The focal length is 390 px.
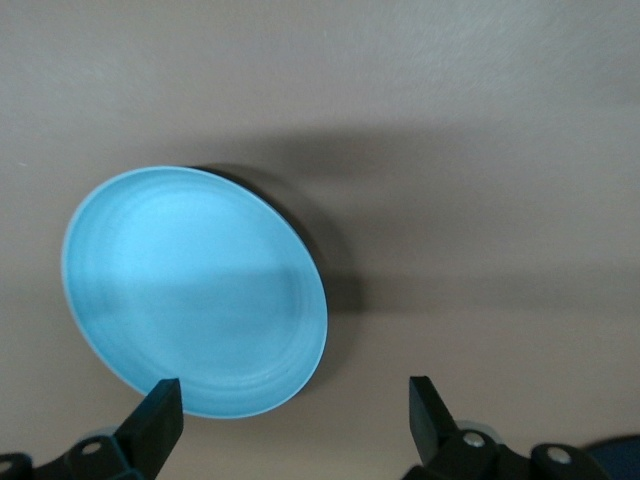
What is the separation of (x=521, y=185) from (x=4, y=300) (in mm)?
421

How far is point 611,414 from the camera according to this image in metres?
0.264

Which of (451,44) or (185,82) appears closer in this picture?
(451,44)

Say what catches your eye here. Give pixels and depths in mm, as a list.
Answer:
- light blue plate (195, 290): 294 mm

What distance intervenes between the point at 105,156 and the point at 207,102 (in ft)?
0.293

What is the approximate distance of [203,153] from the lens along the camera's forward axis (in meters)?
0.257

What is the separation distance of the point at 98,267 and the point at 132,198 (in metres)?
0.068

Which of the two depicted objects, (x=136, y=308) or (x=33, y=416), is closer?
(x=136, y=308)

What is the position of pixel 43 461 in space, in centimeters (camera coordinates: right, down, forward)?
(-29.2, 23.0, 40.2)

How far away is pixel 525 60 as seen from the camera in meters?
0.205

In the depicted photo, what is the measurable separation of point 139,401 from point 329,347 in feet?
0.629

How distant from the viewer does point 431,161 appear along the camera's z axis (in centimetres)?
23.1

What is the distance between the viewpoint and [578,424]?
0.892 feet

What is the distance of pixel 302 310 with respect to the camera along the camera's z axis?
280mm

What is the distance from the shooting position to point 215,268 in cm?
28.4

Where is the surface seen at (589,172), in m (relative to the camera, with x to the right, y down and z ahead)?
(0.151, -0.039, 0.217)

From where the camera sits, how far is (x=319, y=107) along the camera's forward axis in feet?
0.764

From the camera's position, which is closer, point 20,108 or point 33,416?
point 20,108
